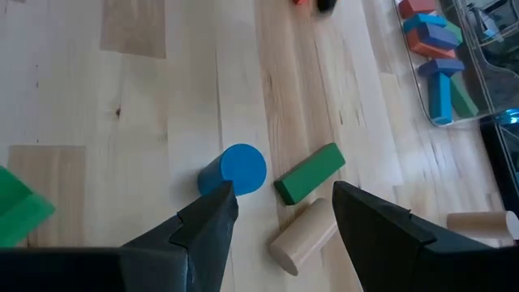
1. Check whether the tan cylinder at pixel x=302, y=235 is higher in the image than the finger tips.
No.
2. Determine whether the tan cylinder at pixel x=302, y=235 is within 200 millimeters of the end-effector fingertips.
Yes.
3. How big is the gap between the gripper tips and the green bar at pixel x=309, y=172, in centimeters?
It measures 12.7 centimeters.
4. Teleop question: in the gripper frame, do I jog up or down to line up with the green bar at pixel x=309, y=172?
In the end effector's frame, pointing straight at the green bar at pixel x=309, y=172 requires the gripper to move down.
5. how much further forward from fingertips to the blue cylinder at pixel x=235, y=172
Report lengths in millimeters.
Looks like 40 millimeters.
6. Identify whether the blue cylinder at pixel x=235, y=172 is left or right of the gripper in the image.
Should be left.
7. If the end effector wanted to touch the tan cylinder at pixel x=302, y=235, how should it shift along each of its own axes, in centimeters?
Move 1.8 centimeters to the right, 7.9 centimeters down and 7.0 centimeters forward.
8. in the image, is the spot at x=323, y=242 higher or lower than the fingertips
The spot at x=323, y=242 is lower in the image.
